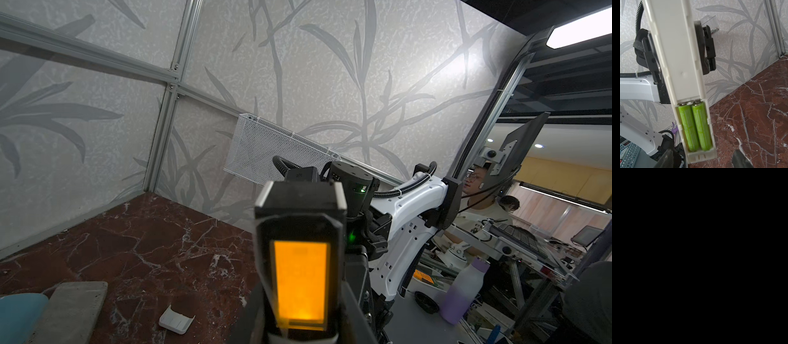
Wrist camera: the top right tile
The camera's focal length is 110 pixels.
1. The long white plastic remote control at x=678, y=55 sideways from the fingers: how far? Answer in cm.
Left by 1.4 cm
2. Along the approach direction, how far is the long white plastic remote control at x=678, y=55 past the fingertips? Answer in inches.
0.6 in
